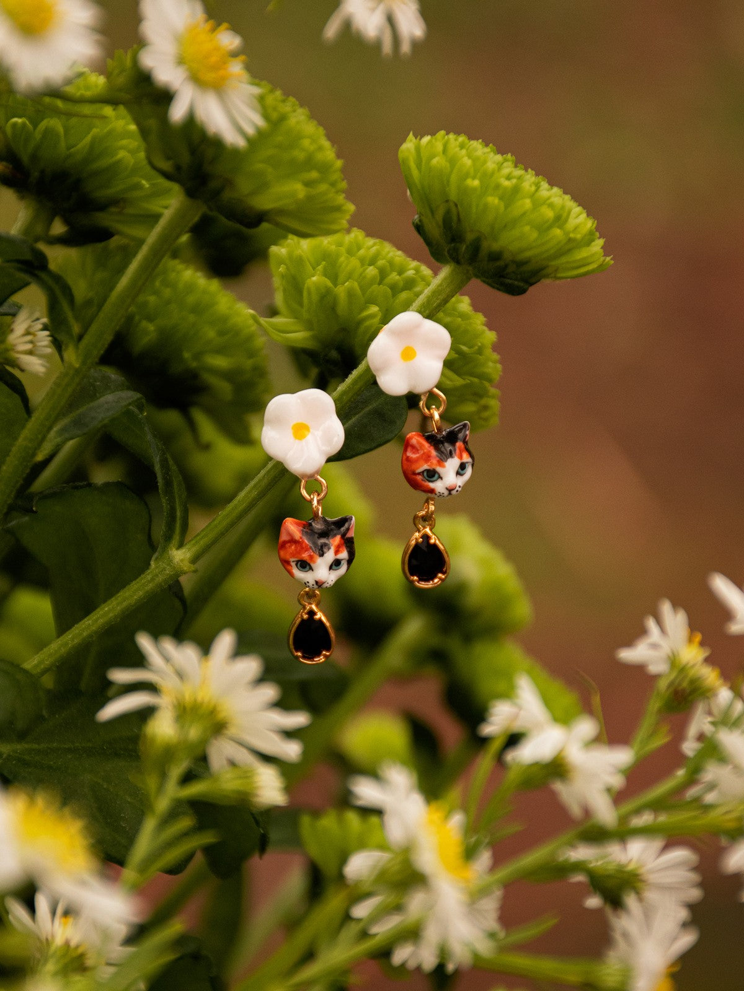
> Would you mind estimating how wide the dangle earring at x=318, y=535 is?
0.9 cm.
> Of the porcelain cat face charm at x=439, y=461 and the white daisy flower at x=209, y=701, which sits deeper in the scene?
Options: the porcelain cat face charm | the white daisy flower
the porcelain cat face charm
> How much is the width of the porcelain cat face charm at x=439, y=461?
1.0 cm.
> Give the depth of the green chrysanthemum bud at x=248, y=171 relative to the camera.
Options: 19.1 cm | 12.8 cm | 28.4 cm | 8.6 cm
19.1 cm
